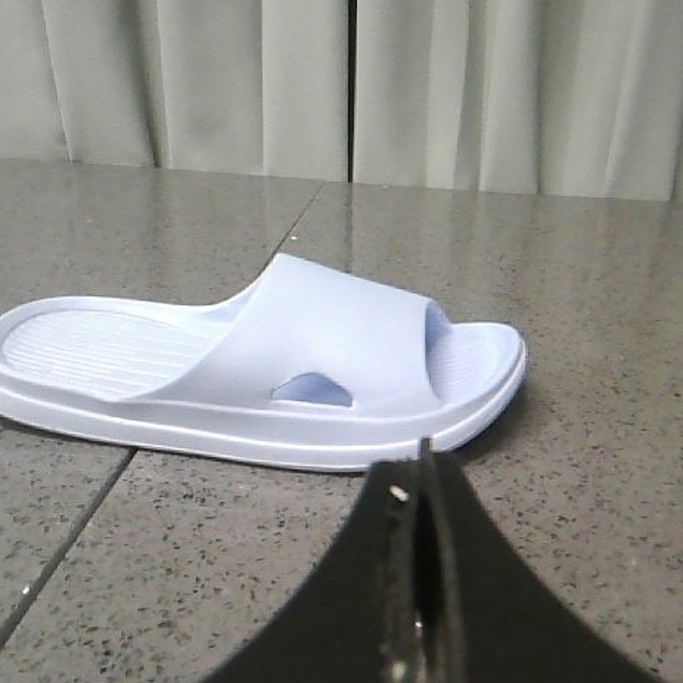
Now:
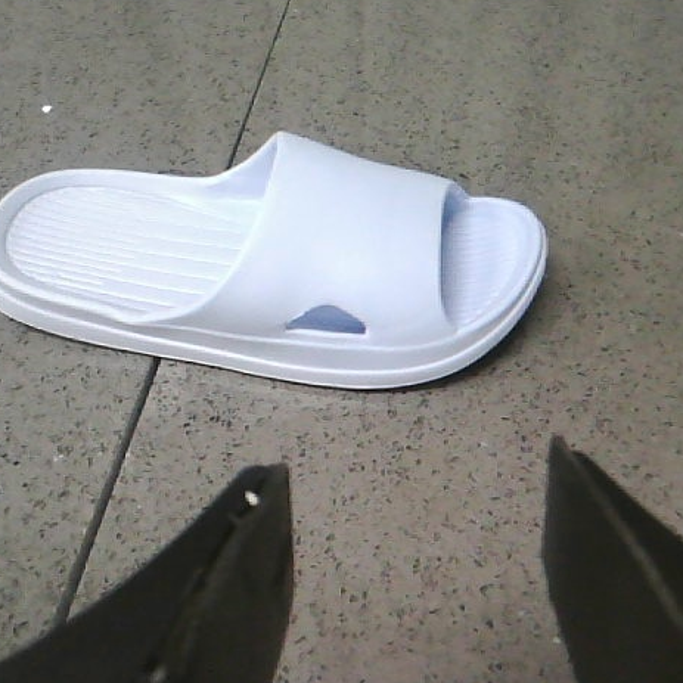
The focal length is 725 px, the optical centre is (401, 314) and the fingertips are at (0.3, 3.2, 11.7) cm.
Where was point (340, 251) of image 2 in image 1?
[327, 328]
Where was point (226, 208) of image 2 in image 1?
[219, 331]
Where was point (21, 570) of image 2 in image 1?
out of view
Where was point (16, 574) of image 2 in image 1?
out of view
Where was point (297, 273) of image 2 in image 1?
[284, 343]
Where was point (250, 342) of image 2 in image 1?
[231, 417]
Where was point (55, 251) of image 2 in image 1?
[47, 354]
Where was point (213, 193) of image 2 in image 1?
[208, 319]
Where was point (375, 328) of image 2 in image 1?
[362, 398]
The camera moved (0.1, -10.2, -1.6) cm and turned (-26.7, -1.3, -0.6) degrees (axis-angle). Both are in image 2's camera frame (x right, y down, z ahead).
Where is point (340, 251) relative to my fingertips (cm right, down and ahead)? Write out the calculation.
Same point in image 1: (327, 328)
Lens distortion: small
Without the rotation = (327, 328) rotated by (26.7, 1.3, 0.6) degrees = (339, -34)
Parallax in y = -34 - 251 = -285 px
Pixels from centre = -34 - 314 = -348 px
Depth = (focal length * move down - pixels from centre * move ahead) / parallax = (725 * (-10.2) - (-348) * (-1.6)) / (-285) = (-7395 - 556.8) / (-285) = -7951.8 / (-285) = 27.9 cm
Right of the camera = (x - centre x) * depth / focal length = (340 - 401) * 27.9 / 725 = -2.3 cm
Down from the camera = (y - centre y) * depth / focal length = (251 - 314) * 27.9 / 725 = -2.4 cm
Offset = (right, down, depth) - fingertips = (-2.3, -2.4, 27.9) - (0.3, 3.2, 11.7) = (-2.6, -5.6, 16.2) cm
Between the fingers? no
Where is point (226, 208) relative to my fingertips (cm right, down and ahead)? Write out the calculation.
Same point in image 1: (219, 331)
Lens distortion: small
Without the rotation = (219, 331) rotated by (26.7, 1.3, 0.6) degrees = (220, -31)
Parallax in y = -31 - 208 = -239 px
Pixels from centre = -31 - 314 = -345 px
Depth = (focal length * move down - pixels from centre * move ahead) / parallax = (725 * (-10.2) - (-345) * (-1.6)) / (-239) = (-7395 - 552) / (-239) = -7947 / (-239) = 33.3 cm
Right of the camera = (x - centre x) * depth / focal length = (226 - 401) * 33.3 / 725 = -8.0 cm
Down from the camera = (y - centre y) * depth / focal length = (208 - 314) * 33.3 / 725 = -4.9 cm
Offset = (right, down, depth) - fingertips = (-8.0, -4.9, 33.3) - (0.3, 3.2, 11.7) = (-8.3, -8.1, 21.6) cm
Between the fingers? no
